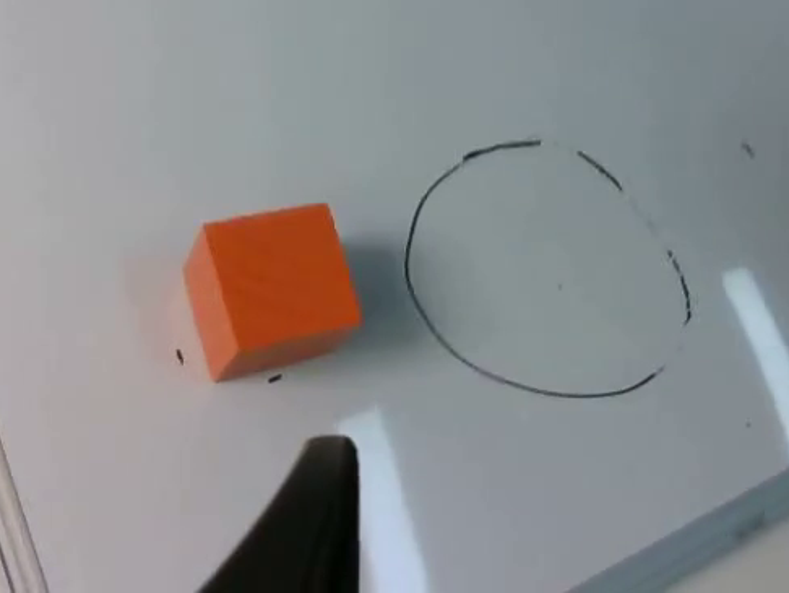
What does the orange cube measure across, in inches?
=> 2.5 in
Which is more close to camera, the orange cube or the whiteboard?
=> the orange cube
